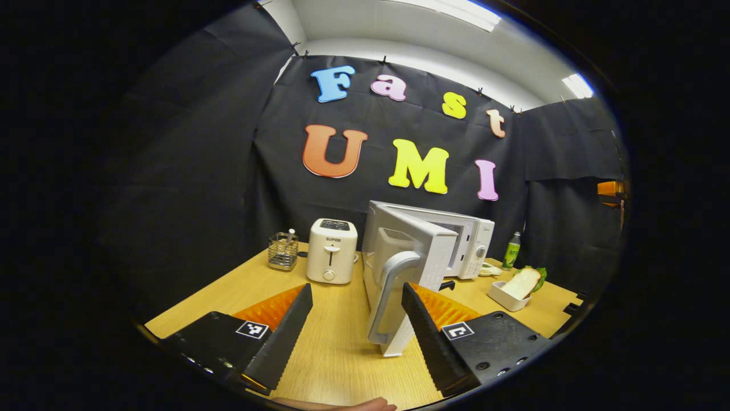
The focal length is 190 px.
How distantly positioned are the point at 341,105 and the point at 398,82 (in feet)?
1.357

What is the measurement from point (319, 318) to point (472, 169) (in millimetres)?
1049

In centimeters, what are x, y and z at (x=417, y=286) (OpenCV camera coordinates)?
(4.5, 7.2, 13.1)

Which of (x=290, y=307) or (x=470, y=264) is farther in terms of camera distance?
(x=470, y=264)

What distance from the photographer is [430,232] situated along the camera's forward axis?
0.157 metres

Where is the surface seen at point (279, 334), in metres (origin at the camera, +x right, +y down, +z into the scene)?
(-0.042, 0.073, 0.065)

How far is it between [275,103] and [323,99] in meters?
0.257

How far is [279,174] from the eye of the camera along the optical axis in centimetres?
74.4

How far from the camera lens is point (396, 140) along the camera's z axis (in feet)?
2.835

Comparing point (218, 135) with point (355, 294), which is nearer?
point (355, 294)

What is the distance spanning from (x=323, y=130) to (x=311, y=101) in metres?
0.218

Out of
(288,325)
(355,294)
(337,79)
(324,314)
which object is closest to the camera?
(288,325)

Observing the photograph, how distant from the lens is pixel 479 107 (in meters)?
0.877

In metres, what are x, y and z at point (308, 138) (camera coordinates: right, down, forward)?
(-0.253, -0.370, 0.773)

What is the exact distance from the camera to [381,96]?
0.837 metres

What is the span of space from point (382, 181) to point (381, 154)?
15.3cm

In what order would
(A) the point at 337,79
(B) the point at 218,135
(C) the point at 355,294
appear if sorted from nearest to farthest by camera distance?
1. (C) the point at 355,294
2. (B) the point at 218,135
3. (A) the point at 337,79

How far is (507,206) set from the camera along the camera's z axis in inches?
35.32

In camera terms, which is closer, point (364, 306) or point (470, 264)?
point (364, 306)

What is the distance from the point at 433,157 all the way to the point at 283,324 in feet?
3.261

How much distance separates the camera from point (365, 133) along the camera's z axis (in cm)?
83.7

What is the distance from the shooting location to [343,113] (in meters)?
0.811

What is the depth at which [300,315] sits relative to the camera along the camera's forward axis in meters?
0.100
